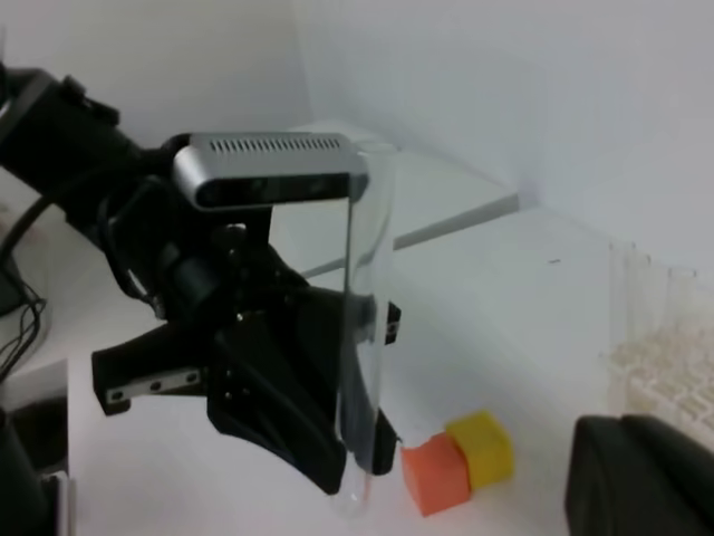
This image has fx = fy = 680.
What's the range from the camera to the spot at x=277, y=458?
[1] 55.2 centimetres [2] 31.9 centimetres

1

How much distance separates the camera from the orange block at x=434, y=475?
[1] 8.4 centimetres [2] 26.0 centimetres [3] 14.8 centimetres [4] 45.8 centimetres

4

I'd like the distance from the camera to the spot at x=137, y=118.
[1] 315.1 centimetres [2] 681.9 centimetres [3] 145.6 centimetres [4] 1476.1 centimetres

3

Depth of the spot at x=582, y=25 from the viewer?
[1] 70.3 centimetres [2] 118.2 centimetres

1

